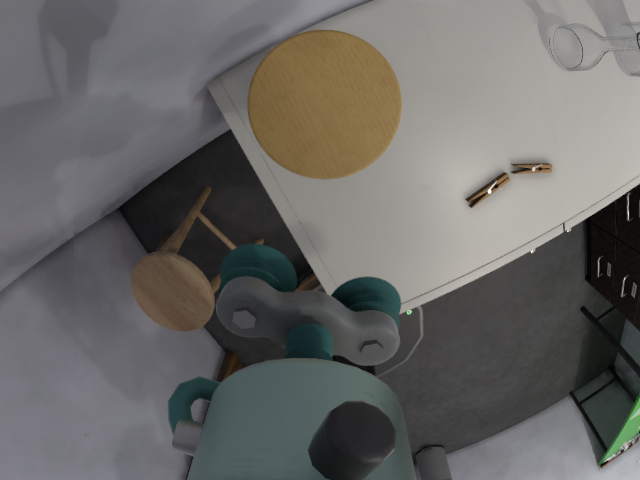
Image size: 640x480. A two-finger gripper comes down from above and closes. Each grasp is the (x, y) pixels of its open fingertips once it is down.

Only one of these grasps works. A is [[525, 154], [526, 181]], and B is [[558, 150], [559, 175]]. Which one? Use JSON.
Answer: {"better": "A", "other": "misses"}

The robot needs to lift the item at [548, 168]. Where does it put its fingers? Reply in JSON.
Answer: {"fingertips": [[530, 181], [531, 155]]}

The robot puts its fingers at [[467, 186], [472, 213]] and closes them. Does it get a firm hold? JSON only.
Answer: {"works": true}

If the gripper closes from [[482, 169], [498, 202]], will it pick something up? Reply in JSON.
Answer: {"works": true}

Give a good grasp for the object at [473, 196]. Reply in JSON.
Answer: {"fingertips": [[482, 178], [492, 198]]}

